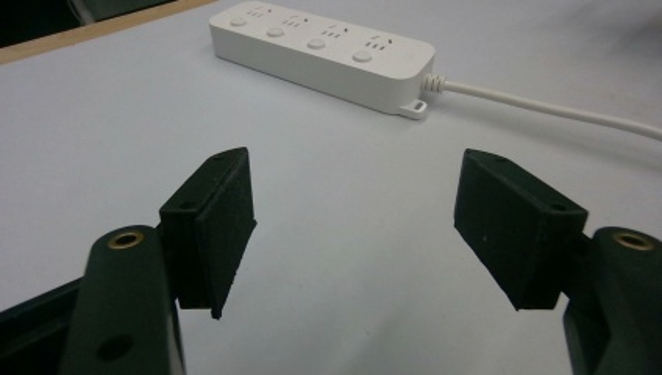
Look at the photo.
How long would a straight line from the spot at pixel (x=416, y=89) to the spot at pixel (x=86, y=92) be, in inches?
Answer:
Around 10.9 in, point to point.
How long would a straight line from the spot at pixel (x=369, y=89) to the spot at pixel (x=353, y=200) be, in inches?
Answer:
Around 3.8 in, point to point.
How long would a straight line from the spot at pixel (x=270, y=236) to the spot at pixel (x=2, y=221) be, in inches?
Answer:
Around 6.3 in, point to point.
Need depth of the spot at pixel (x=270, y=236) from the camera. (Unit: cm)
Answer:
18.7 cm or so.
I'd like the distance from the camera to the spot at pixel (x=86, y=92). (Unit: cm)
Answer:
About 29.0 cm.
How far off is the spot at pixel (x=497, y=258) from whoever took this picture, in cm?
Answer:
Its depth is about 9.0 cm.
